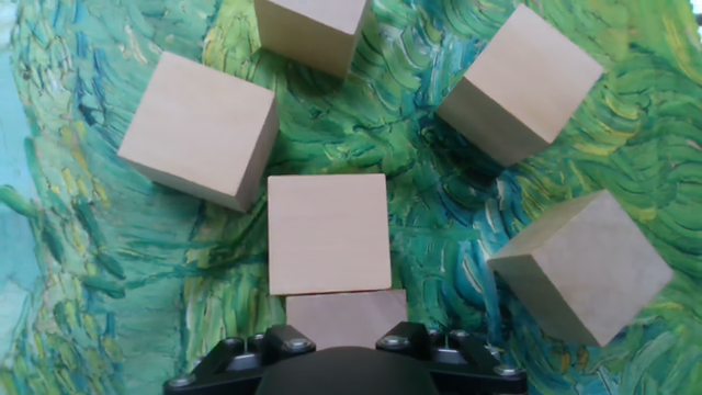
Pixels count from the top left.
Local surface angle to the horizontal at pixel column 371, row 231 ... 2°
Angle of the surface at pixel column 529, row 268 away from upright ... 0°
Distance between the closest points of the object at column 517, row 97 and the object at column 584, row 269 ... 3.3 cm
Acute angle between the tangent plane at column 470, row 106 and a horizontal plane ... 90°
